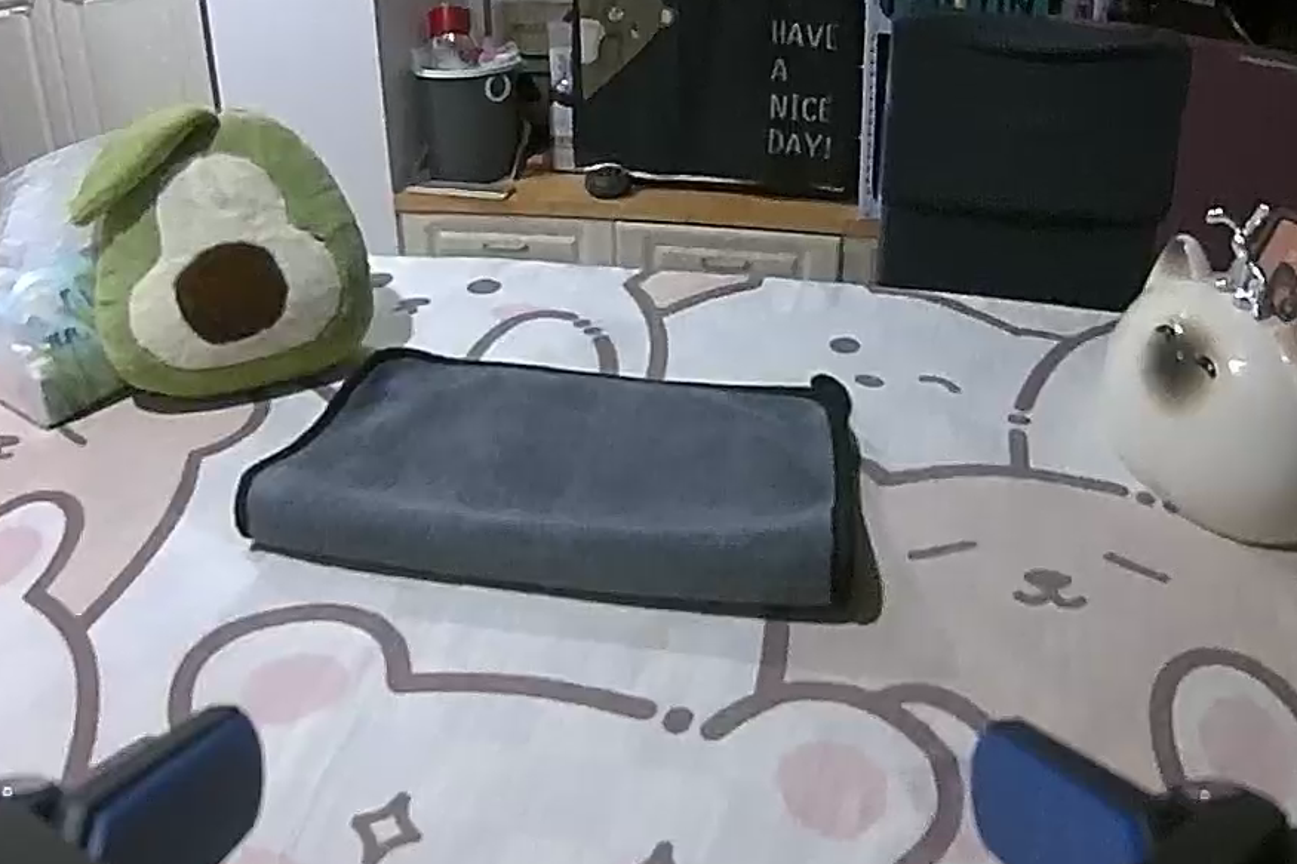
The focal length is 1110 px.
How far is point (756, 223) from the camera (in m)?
2.258
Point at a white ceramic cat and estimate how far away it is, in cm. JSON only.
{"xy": [1226, 409], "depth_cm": 49.3}
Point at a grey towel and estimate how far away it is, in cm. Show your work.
Pixel: (452, 470)
Edges: (268, 459), (858, 498)
Apparent size = √((858 − 268)² + (498 − 459)²) = 591 px
Physical size ≈ 30.1 cm
Distance = focal length × physical size / apparent size = 1110 × 30.1 / 591 = 56.5 cm
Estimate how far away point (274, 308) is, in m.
0.637
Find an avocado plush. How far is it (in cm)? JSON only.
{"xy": [230, 249], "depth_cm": 62.7}
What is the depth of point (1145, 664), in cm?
44.6
